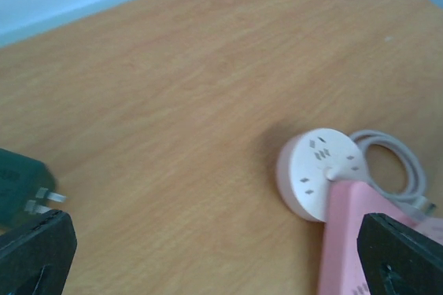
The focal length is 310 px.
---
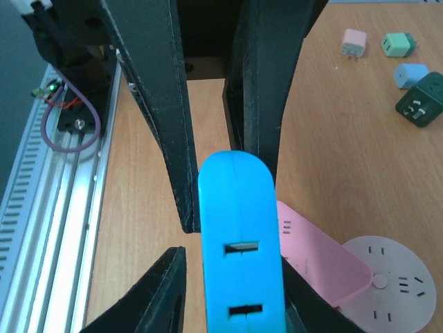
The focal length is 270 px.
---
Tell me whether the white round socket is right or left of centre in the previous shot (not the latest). right
